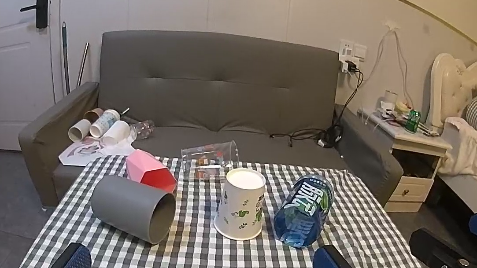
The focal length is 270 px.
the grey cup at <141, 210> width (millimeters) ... 66
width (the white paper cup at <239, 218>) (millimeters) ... 58
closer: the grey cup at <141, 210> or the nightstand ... grey cup
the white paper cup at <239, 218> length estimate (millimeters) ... 100
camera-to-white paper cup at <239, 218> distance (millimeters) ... 355
